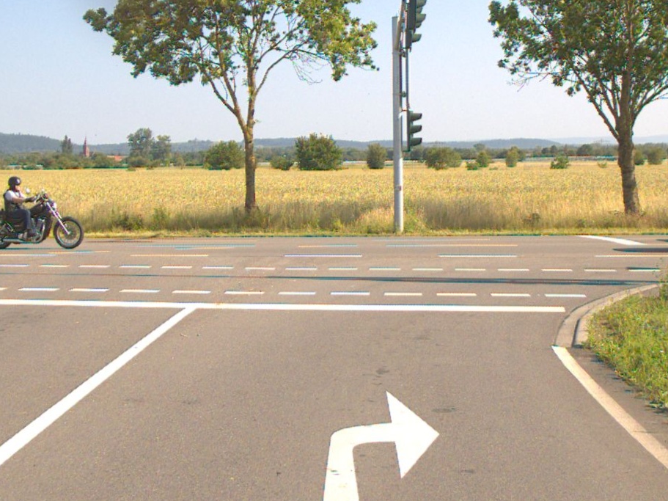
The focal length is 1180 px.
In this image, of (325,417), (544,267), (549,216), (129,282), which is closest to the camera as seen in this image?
(325,417)

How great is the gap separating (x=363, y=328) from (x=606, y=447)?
17.3 ft

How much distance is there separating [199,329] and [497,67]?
3523 cm

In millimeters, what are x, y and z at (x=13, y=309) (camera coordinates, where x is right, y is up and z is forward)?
(-3575, -633, 13295)

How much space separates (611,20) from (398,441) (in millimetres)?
35695

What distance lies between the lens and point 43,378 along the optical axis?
9.05 meters

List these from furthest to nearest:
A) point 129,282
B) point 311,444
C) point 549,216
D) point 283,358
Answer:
1. point 549,216
2. point 129,282
3. point 283,358
4. point 311,444

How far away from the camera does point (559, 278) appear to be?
1737cm

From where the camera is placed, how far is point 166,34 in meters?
42.7

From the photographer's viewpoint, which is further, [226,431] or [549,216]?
[549,216]

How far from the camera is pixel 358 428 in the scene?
7.30m

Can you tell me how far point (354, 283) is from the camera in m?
16.8

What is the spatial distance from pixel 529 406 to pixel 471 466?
1756mm

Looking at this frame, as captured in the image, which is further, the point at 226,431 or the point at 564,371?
the point at 564,371

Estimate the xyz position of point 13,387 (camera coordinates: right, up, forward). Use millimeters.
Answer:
(-2313, -939, 8622)

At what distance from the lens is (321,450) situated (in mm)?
6862

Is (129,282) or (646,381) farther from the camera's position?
(129,282)

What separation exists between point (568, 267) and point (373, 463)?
13.1 meters

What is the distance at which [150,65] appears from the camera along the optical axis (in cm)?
4503

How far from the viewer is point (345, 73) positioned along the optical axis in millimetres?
44880

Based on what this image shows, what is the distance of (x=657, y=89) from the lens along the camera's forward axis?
43.4m

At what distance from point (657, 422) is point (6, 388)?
4.52 meters

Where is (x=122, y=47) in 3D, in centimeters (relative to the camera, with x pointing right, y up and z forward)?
(-758, 692, 4224)
